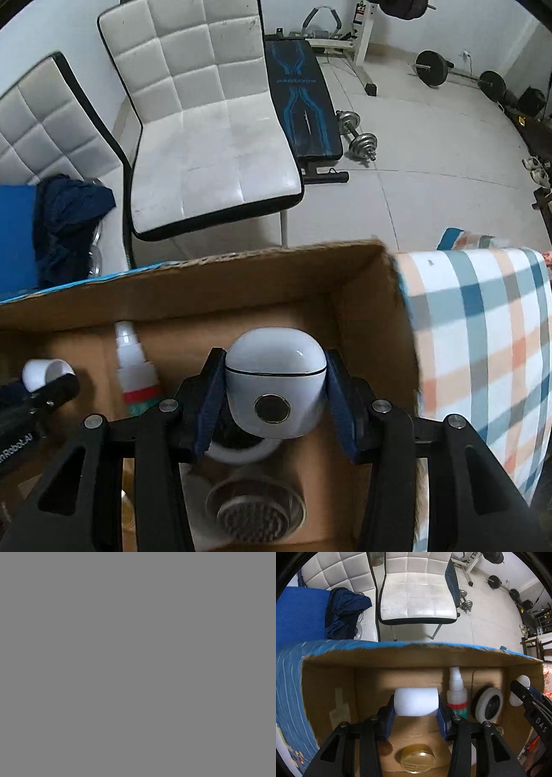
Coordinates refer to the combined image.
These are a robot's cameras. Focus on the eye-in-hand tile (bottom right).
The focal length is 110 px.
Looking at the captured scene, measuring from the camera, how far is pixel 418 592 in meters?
0.48

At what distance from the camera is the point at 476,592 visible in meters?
1.01

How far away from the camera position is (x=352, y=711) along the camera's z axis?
13.0 centimetres

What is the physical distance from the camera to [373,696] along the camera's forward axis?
153mm

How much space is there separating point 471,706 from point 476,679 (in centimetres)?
5.1

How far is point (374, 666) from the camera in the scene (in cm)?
13.9

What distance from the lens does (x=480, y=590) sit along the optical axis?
1.02m

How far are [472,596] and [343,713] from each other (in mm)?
1582

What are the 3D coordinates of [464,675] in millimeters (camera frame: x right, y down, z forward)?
(87, 12, 170)

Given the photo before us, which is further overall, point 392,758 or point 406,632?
point 406,632

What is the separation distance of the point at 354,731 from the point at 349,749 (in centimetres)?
1.6

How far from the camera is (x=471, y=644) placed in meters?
0.95

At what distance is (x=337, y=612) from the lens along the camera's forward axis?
1.186ft

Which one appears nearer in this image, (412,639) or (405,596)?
(405,596)

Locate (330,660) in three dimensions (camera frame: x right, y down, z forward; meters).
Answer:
(-0.066, -0.007, 0.064)

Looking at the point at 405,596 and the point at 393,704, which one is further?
the point at 405,596

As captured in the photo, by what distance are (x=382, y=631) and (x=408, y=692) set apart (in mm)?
849

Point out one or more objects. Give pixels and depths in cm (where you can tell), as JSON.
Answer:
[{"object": "white chair seat", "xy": [419, 604], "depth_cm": 48.3}, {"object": "gold lid", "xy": [418, 761]}]
